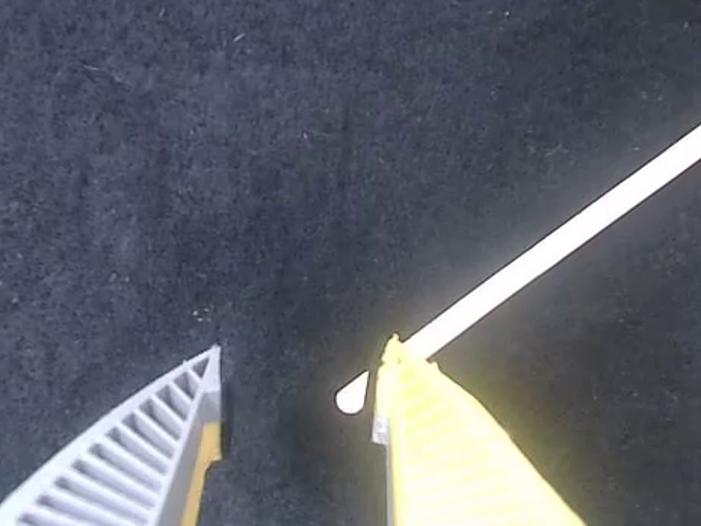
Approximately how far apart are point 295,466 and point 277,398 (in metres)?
0.015

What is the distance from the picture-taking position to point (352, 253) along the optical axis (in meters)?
0.150

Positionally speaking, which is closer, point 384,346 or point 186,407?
point 186,407

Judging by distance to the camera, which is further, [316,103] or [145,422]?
[316,103]

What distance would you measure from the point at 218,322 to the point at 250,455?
29mm

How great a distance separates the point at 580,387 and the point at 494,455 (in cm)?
6.3

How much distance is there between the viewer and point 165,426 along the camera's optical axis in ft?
0.354

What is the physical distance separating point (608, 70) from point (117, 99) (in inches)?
4.28

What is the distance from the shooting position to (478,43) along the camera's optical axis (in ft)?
0.513

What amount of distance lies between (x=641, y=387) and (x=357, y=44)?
0.097 m

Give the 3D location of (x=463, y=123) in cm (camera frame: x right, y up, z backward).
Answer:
(2.5, 3.1, -15.5)

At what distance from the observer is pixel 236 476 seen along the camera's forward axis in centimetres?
14.5

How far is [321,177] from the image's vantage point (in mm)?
150

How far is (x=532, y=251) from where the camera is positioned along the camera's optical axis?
154 millimetres

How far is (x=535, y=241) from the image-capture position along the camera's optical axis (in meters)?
0.155

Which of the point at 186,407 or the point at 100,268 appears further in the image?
the point at 100,268

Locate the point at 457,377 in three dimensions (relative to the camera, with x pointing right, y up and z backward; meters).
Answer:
(0.023, -0.025, -0.152)

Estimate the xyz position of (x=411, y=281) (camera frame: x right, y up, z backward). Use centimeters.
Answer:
(1.3, -0.4, -15.1)

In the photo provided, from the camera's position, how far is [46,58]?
14.6 cm

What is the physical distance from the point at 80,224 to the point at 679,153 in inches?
5.20

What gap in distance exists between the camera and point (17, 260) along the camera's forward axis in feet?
0.467
